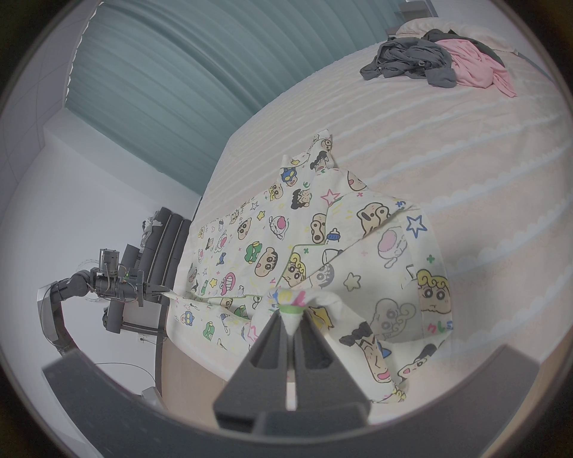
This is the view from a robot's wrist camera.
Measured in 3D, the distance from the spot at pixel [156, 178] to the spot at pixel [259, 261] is 243.3 cm.
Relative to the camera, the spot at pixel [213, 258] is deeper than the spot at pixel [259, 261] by 12.9 cm.
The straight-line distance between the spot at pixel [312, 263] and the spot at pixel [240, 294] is 15.5 cm.
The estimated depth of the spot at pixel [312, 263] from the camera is 21.2 cm.
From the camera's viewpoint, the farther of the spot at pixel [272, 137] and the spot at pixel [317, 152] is the spot at pixel [272, 137].
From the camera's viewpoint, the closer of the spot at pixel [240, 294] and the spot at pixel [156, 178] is the spot at pixel [240, 294].
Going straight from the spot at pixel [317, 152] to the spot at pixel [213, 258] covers 36.9 cm.
